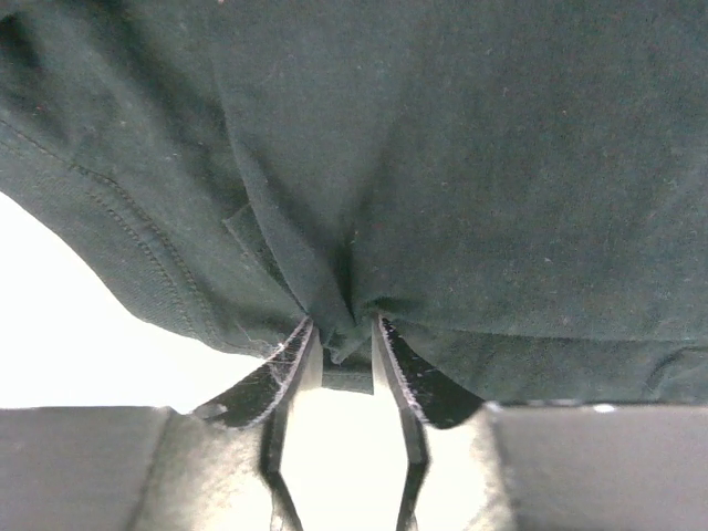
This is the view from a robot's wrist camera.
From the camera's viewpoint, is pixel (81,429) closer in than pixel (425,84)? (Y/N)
Y.

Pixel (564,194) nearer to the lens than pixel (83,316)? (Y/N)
Y.

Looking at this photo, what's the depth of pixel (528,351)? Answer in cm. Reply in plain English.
The camera is separated from pixel (528,351) by 15.4 cm.

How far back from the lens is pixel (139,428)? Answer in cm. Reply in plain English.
In camera coordinates, pixel (139,428) has a depth of 3.5 cm.

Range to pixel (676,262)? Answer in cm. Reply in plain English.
The estimated depth of pixel (676,262) from the camera is 12.8 cm.

